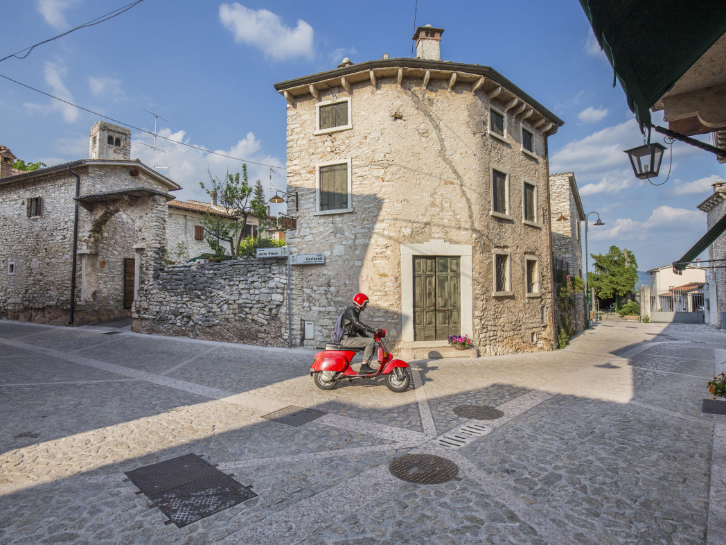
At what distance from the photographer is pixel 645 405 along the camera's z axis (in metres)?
6.23

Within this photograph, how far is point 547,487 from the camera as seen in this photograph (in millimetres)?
3506

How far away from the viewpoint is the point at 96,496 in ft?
10.8

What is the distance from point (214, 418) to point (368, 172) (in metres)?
7.79

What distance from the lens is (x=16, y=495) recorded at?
130 inches

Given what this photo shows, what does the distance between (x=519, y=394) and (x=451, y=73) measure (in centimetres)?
889

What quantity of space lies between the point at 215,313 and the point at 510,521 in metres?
11.9

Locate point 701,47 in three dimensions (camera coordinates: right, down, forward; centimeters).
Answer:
(271, -180, 310)

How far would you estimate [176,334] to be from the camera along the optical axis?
14.1 m

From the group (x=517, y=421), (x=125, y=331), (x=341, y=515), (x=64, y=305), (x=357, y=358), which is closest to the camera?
(x=341, y=515)

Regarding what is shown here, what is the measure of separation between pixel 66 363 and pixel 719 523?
38.5 ft

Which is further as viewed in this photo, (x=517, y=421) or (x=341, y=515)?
(x=517, y=421)

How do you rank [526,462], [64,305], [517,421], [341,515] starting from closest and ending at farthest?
[341,515]
[526,462]
[517,421]
[64,305]

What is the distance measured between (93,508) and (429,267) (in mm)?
9176

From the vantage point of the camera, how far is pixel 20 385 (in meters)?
7.01

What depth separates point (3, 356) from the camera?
32.7 feet

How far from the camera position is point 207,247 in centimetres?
2663

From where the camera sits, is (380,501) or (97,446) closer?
(380,501)

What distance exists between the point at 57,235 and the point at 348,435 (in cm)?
2008

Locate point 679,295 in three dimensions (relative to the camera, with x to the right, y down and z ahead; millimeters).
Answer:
(28790, 2091, 35256)

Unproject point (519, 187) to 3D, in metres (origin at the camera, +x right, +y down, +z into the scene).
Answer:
(5.32, -2.89, 13.10)

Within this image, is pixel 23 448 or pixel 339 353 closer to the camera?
pixel 23 448

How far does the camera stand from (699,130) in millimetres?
5429
